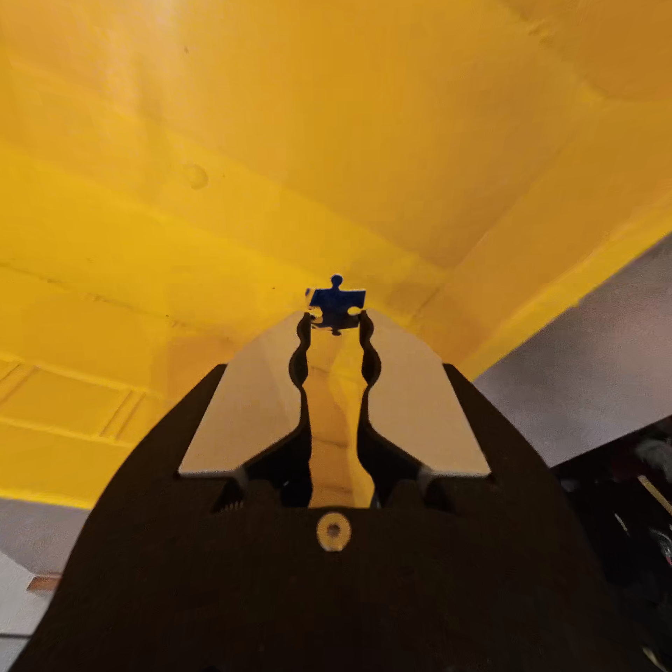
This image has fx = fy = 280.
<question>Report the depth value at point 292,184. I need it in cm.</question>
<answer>12.6 centimetres</answer>
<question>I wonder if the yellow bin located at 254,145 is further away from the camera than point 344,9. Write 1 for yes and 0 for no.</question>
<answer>1</answer>
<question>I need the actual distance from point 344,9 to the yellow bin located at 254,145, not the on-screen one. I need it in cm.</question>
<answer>5.2 centimetres</answer>
